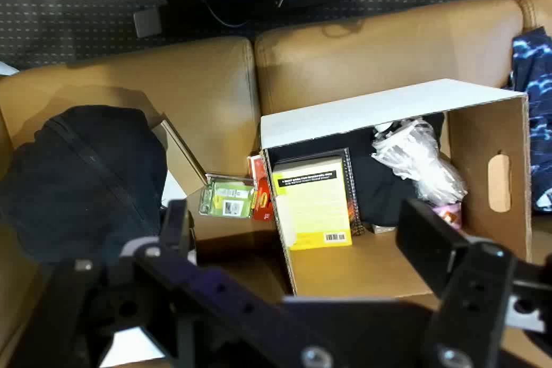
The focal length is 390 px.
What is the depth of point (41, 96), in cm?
85.8
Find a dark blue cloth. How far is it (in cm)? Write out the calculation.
Pixel: (542, 120)
Edges: (531, 30), (531, 206)
Apparent span = 206 − 30 = 176 px
True span ≈ 39.2 cm
Distance from the camera = focal length × true span ÷ apparent span = 390 × 39.2 ÷ 176 = 86.9 cm
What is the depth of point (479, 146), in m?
0.721
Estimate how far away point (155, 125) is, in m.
0.837
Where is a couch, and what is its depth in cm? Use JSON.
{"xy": [385, 44], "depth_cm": 81.3}
